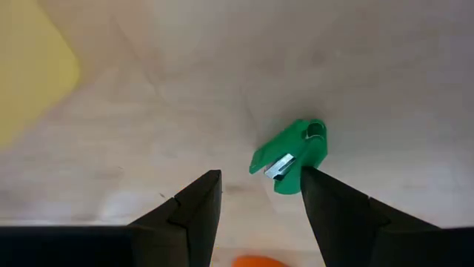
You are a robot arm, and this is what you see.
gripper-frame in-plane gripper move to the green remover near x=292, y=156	1.4 cm to the right; 0.8 cm up
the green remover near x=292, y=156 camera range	10.9 cm
